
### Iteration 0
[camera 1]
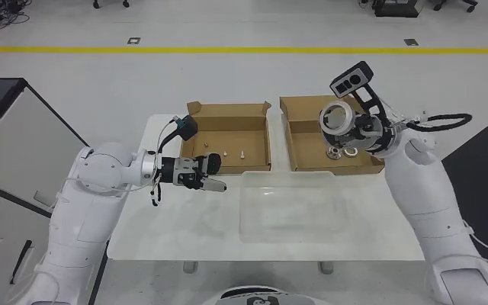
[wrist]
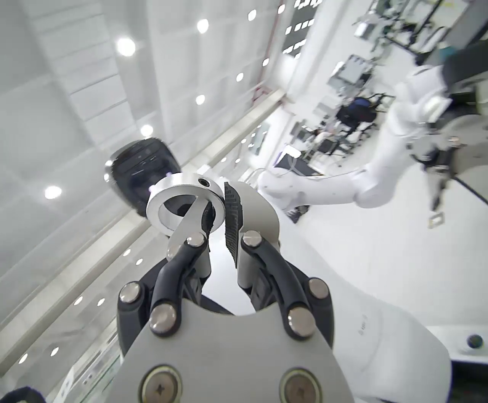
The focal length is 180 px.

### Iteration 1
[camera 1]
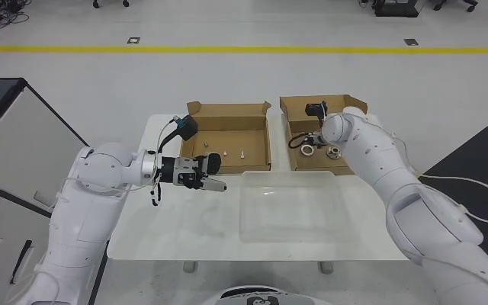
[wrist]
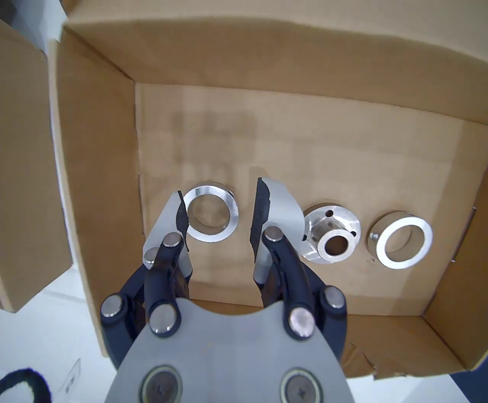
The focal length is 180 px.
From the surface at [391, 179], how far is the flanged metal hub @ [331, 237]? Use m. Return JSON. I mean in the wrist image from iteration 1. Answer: {"estimate_m": 0.07}
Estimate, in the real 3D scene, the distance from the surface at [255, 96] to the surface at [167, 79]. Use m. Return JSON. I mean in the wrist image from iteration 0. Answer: {"estimate_m": 4.13}
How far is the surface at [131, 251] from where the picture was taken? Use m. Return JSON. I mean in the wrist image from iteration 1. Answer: {"estimate_m": 0.15}
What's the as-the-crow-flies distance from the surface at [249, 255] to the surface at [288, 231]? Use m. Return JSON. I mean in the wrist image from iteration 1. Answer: {"estimate_m": 0.09}
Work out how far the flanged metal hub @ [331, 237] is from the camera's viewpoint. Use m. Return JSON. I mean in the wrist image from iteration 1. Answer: {"estimate_m": 0.14}
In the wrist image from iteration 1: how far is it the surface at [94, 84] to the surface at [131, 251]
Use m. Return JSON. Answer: {"estimate_m": 0.12}
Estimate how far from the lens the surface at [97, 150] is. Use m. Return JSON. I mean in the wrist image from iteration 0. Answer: {"estimate_m": 3.59}
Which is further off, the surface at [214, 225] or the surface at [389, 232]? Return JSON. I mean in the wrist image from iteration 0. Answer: {"estimate": "surface at [389, 232]"}
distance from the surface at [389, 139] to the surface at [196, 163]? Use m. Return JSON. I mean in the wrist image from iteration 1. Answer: {"estimate_m": 0.16}
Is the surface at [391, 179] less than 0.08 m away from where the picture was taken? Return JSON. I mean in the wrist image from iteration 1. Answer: {"estimate": false}
